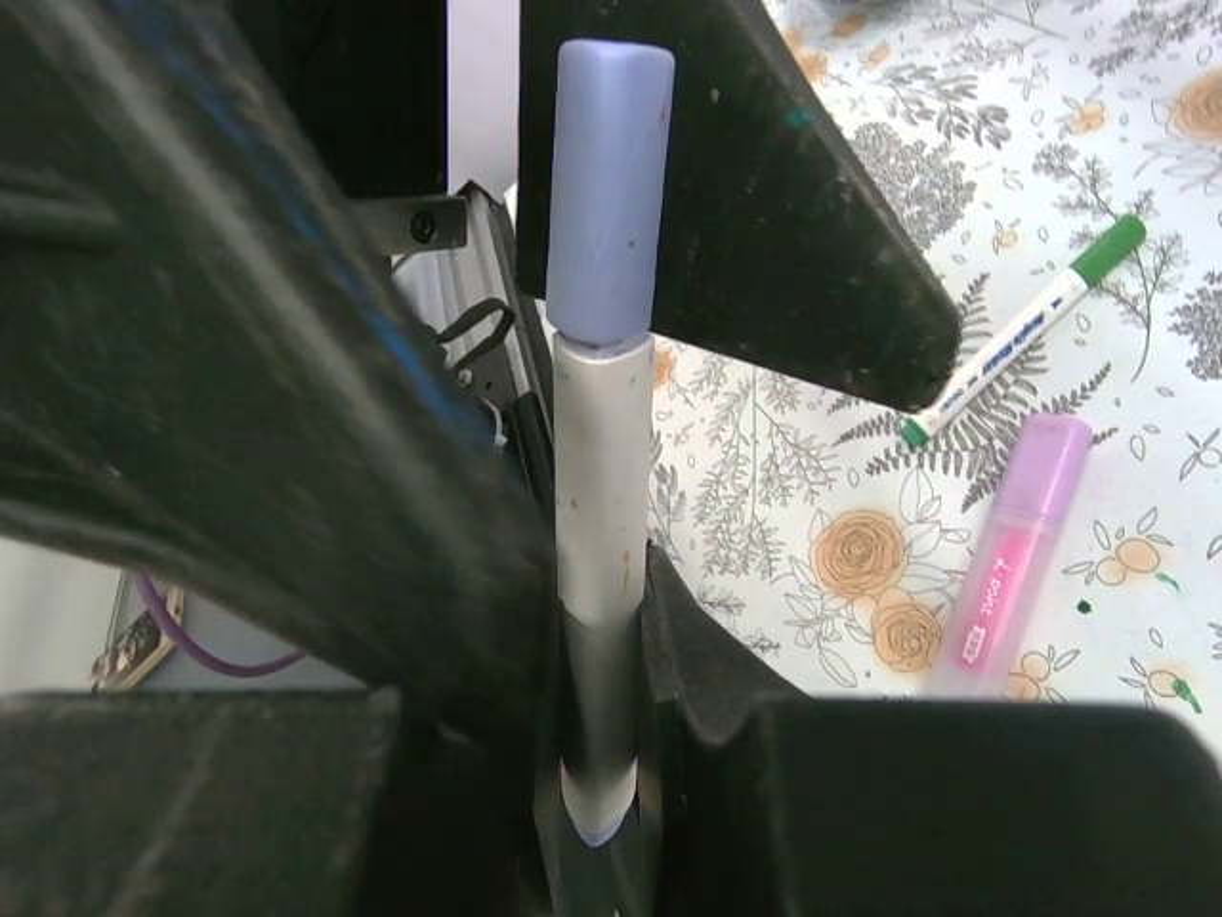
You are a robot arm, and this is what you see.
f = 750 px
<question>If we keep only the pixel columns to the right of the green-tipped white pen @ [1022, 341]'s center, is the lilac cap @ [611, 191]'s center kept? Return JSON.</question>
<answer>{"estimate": "no"}</answer>
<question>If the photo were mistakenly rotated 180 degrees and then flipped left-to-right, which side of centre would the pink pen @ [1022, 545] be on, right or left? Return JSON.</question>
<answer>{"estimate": "right"}</answer>
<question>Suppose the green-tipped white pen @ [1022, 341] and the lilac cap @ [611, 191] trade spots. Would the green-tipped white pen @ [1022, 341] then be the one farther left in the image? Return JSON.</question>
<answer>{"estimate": "yes"}</answer>
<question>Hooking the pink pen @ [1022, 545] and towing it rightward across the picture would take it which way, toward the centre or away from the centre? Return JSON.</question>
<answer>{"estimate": "away from the centre"}</answer>
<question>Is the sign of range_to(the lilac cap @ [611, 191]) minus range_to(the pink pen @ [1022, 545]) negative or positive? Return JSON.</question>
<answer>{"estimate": "negative"}</answer>
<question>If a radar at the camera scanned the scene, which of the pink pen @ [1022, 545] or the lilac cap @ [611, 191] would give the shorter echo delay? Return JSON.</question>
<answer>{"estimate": "the lilac cap"}</answer>
